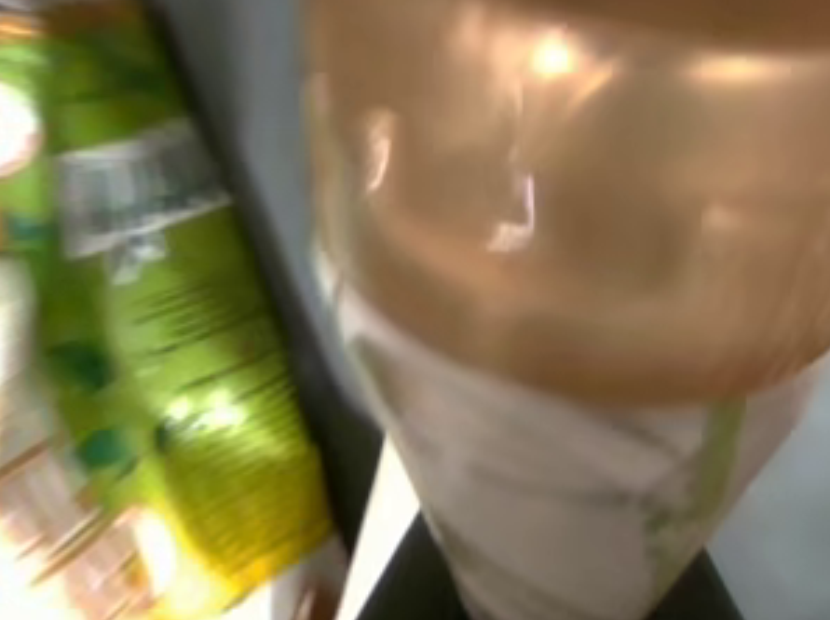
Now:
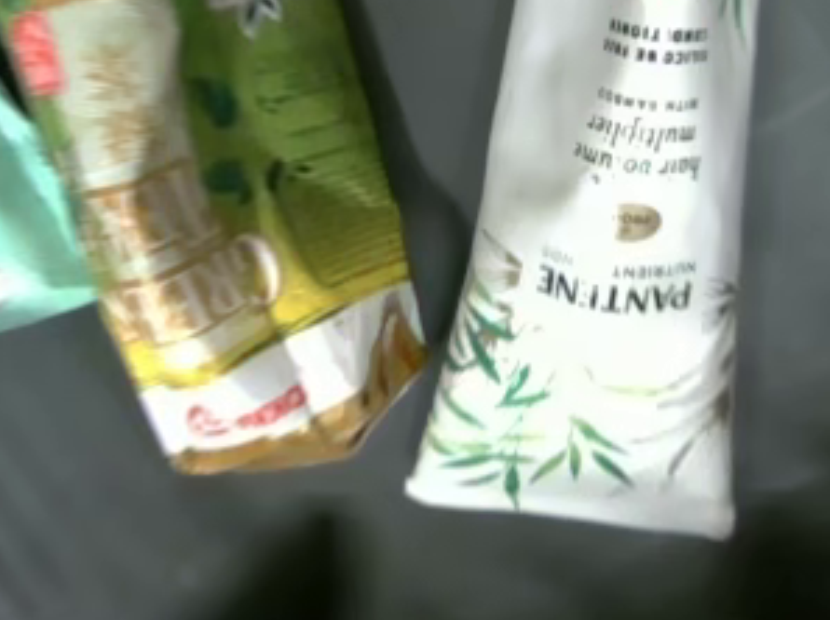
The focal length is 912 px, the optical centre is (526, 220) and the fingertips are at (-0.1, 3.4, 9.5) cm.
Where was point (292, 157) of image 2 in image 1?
[183, 414]
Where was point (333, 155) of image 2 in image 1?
[234, 404]
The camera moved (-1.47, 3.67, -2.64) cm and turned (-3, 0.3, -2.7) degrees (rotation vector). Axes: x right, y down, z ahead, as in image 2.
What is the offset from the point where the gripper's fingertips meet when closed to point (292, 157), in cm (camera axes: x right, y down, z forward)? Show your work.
In image 1: (183, 414)
Lens distortion: small
Corrected for the turn = (183, 414) rotated by (3, -0.3, 2.7) degrees = (173, 349)
Parallax in y = 349 - 157 = 192 px
Pixels from centre = 349 - 220 = 129 px
Depth = (focal length * move down - pixels from centre * move ahead) / parallax = (912 * 3.67 - 129 * (-2.64)) / 192 = (3347.04 - (-340.56)) / 192 = 3687.6 / 192 = 19.2 cm
Right of the camera = (x - centre x) * depth / focal length = (292 - 526) * 19.2 / 912 = -4.9 cm
Down from the camera = (y - centre y) * depth / focal length = (157 - 220) * 19.2 / 912 = -1.3 cm
From the fingertips = (right, down, depth) - fingertips = (-4.9, -1.3, 19.2) - (-0.1, 3.4, 9.5) = (-4.8, -4.7, 9.7) cm
Between the fingers? no
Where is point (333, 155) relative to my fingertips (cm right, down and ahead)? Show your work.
In image 1: (234, 404)
Lens distortion: small
Corrected for the turn = (234, 404) rotated by (3, -0.3, 2.7) degrees = (224, 341)
Parallax in y = 341 - 155 = 186 px
Pixels from centre = 341 - 220 = 121 px
Depth = (focal length * move down - pixels from centre * move ahead) / parallax = (912 * 3.67 - 121 * (-2.64)) / 186 = (3347.04 - (-319.44)) / 186 = 3666.48 / 186 = 19.7 cm
Right of the camera = (x - centre x) * depth / focal length = (333 - 526) * 19.7 / 912 = -4.2 cm
Down from the camera = (y - centre y) * depth / focal length = (155 - 220) * 19.7 / 912 = -1.4 cm
From the fingertips = (right, down, depth) - fingertips = (-4.2, -1.4, 19.7) - (-0.1, 3.4, 9.5) = (-4.1, -4.8, 10.2) cm
Between the fingers? no
